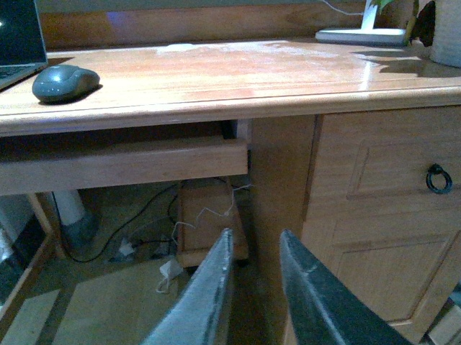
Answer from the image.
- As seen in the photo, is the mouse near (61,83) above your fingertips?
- yes
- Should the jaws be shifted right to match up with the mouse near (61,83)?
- no
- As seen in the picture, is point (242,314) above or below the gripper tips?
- below
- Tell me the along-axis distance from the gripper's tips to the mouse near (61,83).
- about 27.1 centimetres
